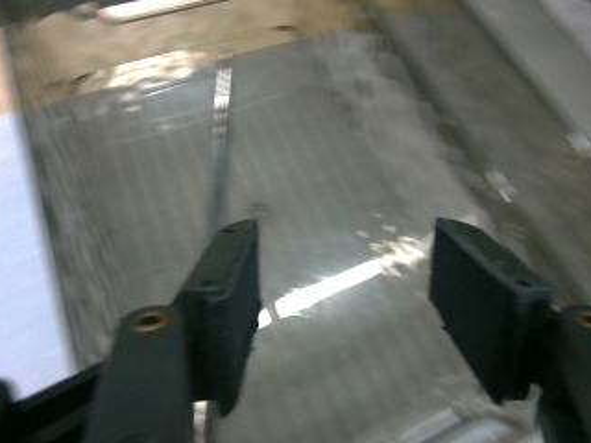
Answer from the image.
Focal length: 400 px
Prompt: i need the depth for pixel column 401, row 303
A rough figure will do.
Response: about 20 centimetres

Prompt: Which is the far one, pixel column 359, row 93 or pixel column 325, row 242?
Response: pixel column 359, row 93

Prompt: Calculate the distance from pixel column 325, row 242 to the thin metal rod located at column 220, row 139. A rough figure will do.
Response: about 9 centimetres

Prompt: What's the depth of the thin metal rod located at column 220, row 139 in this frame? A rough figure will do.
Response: about 24 centimetres

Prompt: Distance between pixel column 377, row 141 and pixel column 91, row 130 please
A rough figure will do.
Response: about 17 centimetres

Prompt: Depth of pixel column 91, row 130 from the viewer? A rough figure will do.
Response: about 23 centimetres

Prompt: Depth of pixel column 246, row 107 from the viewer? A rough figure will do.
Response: about 25 centimetres

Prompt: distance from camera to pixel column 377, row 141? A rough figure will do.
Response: about 24 centimetres

